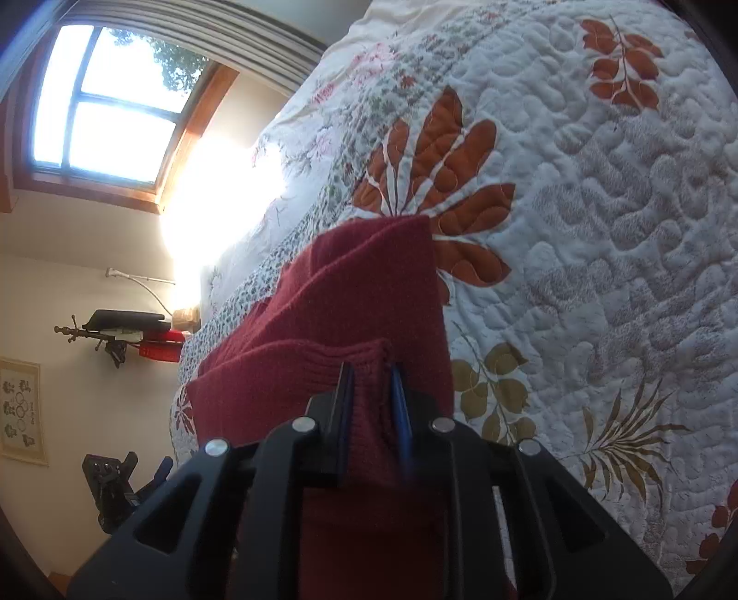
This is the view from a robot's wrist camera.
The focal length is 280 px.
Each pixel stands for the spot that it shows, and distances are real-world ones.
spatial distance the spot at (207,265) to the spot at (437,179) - 141 cm
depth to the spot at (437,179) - 17 cm
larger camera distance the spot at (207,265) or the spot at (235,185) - the spot at (207,265)
